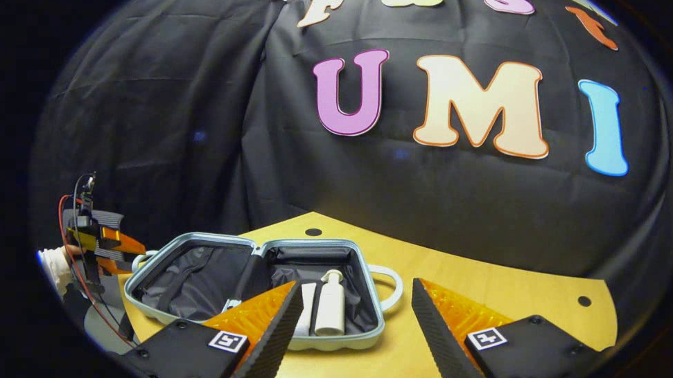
Q1. Along the viewing direction, how far away is the surface at 459,80? Spell it out.
A1. Nineteen inches

Q2. If you stretched a string from the surface at 518,147 straight to the surface at 294,129, how long would it be? Spell it out.
A2. Thirty inches

Q3. What distance separates the surface at 518,147 from the camera? Spell it out.
A3. Sixteen inches

Q4. Which is at a greater distance from the camera, the surface at 423,149 or the surface at 294,129?
A4. The surface at 294,129

Q5. Estimate depth: the surface at 314,256. Spell it out.
A5. Nineteen inches

Q6. How far is the surface at 447,250 from where the picture was taken? Spell it out.
A6. Twenty-two inches

Q7. Tell me the distance from the viewpoint to the surface at 418,161. Spell it out.
A7. Twenty-three inches

